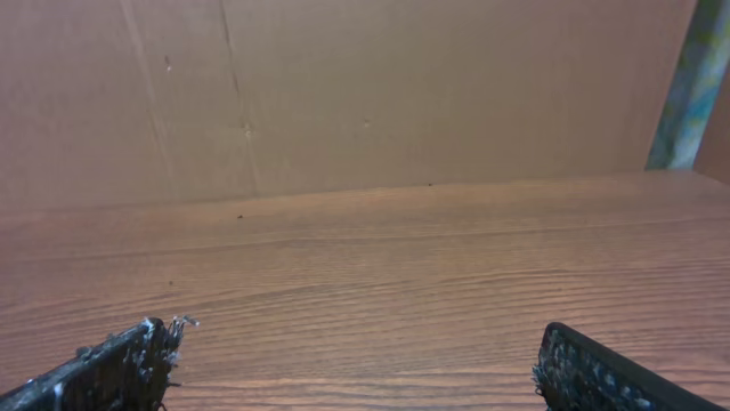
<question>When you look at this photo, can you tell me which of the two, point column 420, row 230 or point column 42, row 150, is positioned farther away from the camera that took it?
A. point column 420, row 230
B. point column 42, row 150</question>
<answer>B. point column 42, row 150</answer>
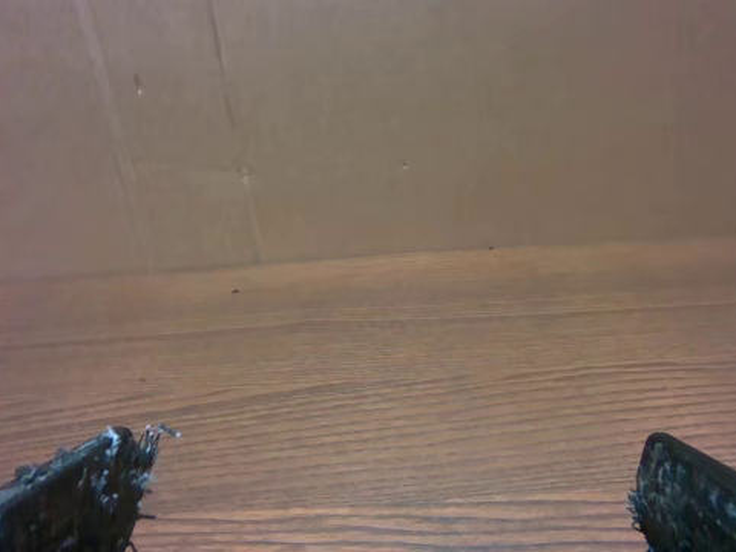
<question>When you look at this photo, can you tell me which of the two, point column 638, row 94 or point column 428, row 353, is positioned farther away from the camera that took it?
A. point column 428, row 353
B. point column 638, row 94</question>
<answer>B. point column 638, row 94</answer>
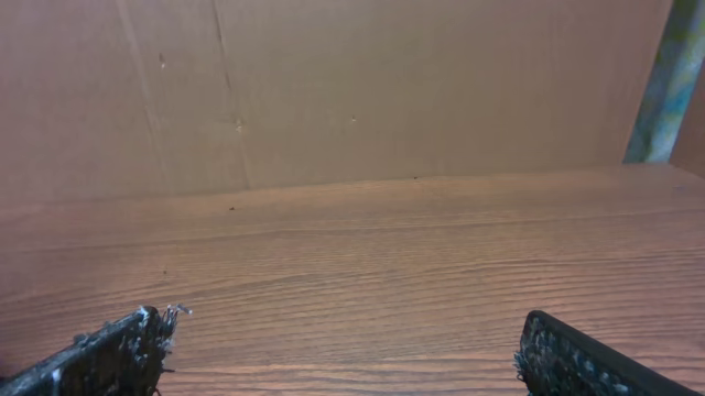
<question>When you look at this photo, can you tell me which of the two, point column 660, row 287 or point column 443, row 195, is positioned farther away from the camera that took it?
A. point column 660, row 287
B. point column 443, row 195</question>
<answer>B. point column 443, row 195</answer>
